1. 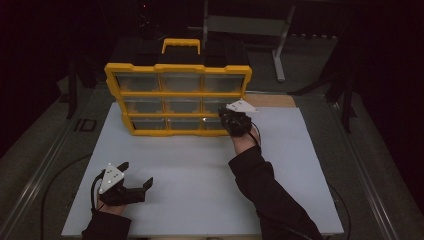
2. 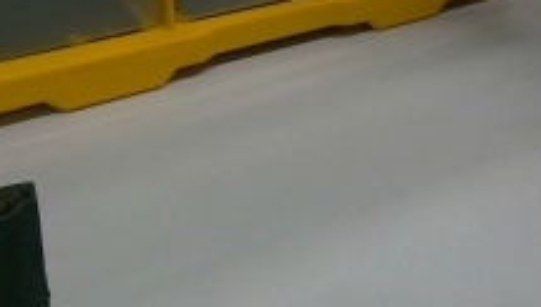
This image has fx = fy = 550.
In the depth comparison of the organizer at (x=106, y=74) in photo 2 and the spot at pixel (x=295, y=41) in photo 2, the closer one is the organizer at (x=106, y=74) in photo 2.
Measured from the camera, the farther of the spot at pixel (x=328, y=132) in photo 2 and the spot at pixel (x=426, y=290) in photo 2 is the spot at pixel (x=328, y=132) in photo 2.
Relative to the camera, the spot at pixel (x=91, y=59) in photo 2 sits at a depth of 24.7 centimeters.
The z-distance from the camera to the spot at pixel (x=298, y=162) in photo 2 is 23.4 centimeters.
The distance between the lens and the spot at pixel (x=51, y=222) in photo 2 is 19.8 centimeters.
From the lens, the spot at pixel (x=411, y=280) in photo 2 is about 18.7 centimeters away.
